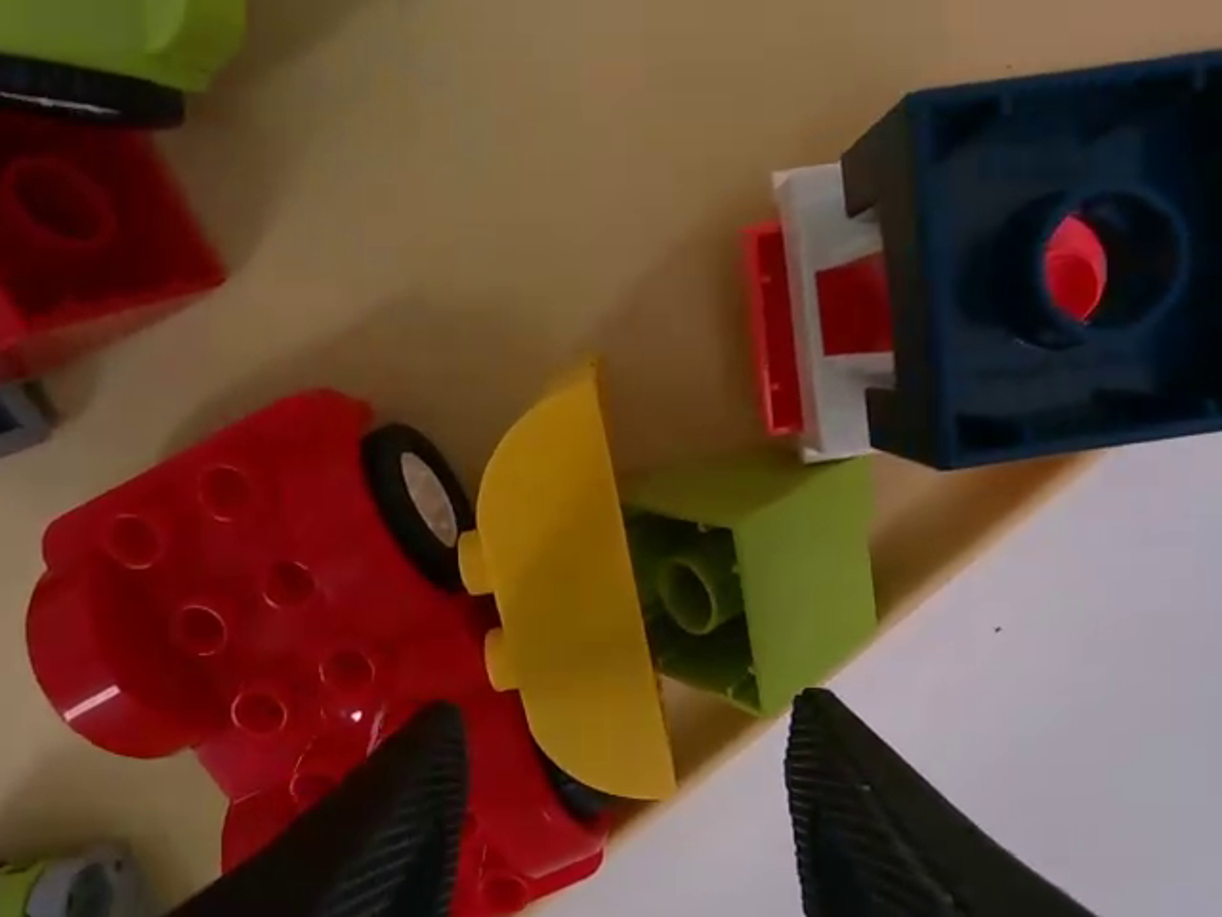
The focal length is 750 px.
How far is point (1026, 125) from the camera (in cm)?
6.5
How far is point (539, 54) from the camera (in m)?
0.114
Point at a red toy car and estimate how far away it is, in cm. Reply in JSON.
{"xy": [289, 595], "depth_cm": 10.9}
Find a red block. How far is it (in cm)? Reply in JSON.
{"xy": [86, 230], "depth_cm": 10.6}
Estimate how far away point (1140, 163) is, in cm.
6.6
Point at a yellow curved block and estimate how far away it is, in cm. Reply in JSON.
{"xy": [575, 612], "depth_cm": 10.5}
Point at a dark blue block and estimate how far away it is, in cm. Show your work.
Position in the image: (927, 287)
Edge pixels: (1028, 77), (1066, 451)
Size in pixels = √((1066 - 1028)² + (451 - 77)²) = 376 px
Actual size ≈ 3.3 cm
Distance = focal length × actual size / size in pixels = 750 × 3.3 / 376 = 6.6 cm
